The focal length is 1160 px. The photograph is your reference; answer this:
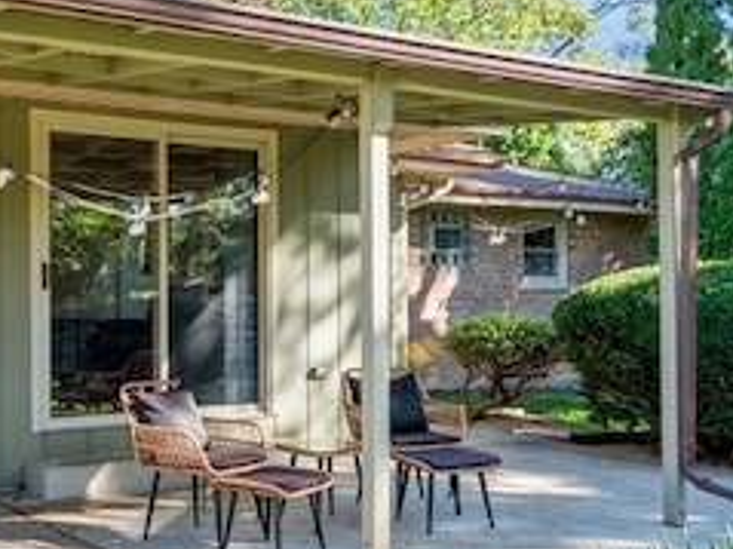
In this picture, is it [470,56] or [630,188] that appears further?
[630,188]

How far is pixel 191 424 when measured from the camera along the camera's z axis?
21.7 feet

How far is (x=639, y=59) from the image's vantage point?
29222mm

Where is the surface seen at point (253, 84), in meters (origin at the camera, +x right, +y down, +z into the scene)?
(-0.68, -1.13, 6.91)

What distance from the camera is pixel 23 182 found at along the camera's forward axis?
7.20 meters

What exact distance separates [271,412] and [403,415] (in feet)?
4.09

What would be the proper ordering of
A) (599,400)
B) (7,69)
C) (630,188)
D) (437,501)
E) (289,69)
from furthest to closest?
(630,188) > (599,400) > (437,501) > (7,69) > (289,69)

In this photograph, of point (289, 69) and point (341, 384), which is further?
point (341, 384)

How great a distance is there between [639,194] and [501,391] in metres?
5.46

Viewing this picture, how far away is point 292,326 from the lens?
28.0 feet

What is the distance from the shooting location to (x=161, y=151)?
25.3 ft

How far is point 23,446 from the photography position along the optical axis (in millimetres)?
7227

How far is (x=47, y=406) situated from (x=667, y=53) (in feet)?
36.9

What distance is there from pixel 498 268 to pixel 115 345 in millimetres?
9737

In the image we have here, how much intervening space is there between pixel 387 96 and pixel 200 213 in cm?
266

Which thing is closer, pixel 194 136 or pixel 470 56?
pixel 470 56

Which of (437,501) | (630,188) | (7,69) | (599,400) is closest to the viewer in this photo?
(7,69)

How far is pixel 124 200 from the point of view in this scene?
748cm

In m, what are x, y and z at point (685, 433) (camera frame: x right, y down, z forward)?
(1.83, 0.93, 7.06)

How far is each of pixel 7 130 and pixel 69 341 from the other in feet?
4.66

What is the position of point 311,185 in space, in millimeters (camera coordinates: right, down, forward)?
(-426, -661, 8681)

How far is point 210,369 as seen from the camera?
8.06 metres

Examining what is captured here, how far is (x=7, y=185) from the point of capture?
708 centimetres
